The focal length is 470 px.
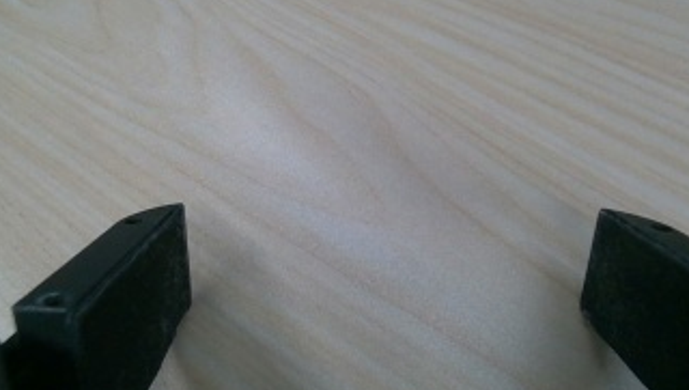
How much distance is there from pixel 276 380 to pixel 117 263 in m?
0.04

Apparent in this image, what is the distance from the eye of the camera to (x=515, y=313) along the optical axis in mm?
100

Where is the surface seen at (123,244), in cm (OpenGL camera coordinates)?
(-3.2, -0.7, -6.8)

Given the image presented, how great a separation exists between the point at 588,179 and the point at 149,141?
11.1 cm

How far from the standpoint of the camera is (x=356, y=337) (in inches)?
3.83

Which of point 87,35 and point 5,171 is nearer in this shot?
point 5,171

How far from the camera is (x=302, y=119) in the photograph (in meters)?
0.12

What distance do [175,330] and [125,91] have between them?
0.07 m

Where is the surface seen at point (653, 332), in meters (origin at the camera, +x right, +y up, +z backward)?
(0.048, -0.021, -0.072)

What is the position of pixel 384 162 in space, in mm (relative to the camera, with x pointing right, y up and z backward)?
(10, 8, -117)

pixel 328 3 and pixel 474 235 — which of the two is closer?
pixel 474 235

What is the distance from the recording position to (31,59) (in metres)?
0.13

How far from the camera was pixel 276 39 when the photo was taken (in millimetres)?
136

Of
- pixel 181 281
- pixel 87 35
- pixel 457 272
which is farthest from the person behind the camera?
pixel 87 35

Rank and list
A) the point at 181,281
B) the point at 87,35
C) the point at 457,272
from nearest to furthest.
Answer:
the point at 181,281, the point at 457,272, the point at 87,35

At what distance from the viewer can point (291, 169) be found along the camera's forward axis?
116mm

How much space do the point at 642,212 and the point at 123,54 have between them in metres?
0.14

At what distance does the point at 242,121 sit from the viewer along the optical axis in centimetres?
12.2

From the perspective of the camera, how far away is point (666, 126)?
0.409ft

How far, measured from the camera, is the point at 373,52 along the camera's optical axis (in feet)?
0.44

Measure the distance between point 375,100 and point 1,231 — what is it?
0.10m

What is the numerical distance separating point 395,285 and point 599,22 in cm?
10.6

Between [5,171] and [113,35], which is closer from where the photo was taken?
[5,171]
